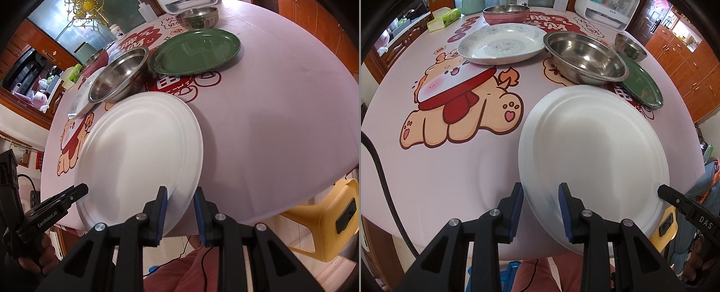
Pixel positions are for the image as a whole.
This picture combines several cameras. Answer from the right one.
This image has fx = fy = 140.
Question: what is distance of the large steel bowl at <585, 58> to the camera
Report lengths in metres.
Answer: I'd say 0.226 metres.

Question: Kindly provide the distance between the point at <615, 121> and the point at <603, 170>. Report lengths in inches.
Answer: Approximately 3.1 inches.

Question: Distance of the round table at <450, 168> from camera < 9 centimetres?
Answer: no

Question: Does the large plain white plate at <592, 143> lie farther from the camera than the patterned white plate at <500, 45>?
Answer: no

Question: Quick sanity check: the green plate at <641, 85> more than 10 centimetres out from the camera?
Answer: yes

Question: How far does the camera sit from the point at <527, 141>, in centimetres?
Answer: I'd say 13.8 centimetres.

